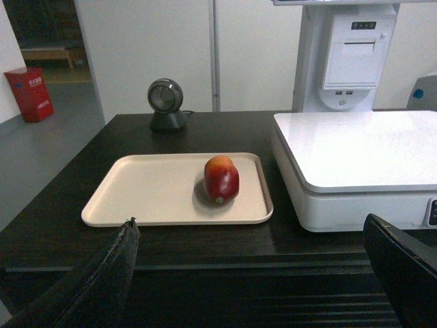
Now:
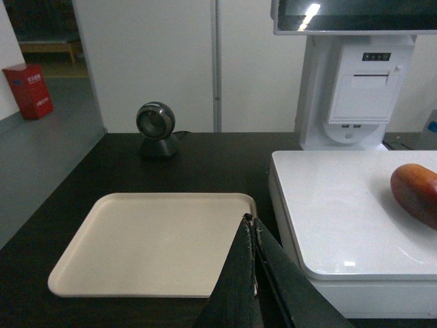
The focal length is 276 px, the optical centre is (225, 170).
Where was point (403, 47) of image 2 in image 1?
[387, 16]
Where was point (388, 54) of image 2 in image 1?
[374, 23]
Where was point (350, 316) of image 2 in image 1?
[348, 228]
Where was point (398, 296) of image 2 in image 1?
[387, 207]
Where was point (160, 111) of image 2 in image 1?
[170, 86]
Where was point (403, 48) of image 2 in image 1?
[387, 17]
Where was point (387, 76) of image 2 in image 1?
[374, 44]
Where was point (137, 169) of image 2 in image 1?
[149, 139]
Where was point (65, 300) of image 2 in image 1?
[97, 230]
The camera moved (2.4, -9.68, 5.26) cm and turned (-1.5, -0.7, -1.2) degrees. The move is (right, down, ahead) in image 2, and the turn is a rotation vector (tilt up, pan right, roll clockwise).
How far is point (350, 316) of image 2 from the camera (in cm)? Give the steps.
Match in image 1: (348, 228)
Lens distortion: small
With the camera's turn undone = (348, 228) rotated by (1.5, 0.7, 1.2) degrees = (350, 223)
Shift in y = 223 - 316 = -93 px
Pixels from centre = 223 - 170 = 53 px
Depth = (focal length · move down - pixels from centre · move ahead) / shift = (276 · (-9.68) - 53 · 5.26) / (-93) = (-2671.68 - 278.78) / (-93) = -2950.46 / (-93) = 31.7 cm
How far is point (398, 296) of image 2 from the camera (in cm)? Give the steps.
Match in image 1: (387, 207)
Lens distortion: small
With the camera's turn undone = (387, 207) rotated by (1.5, 0.7, 1.2) degrees = (390, 203)
Shift in y = 203 - 296 = -93 px
Pixels from centre = 203 - 170 = 33 px
Depth = (focal length · move down - pixels from centre · move ahead) / shift = (276 · (-9.68) - 33 · 5.26) / (-93) = (-2671.68 - 173.58) / (-93) = -2845.26 / (-93) = 30.6 cm
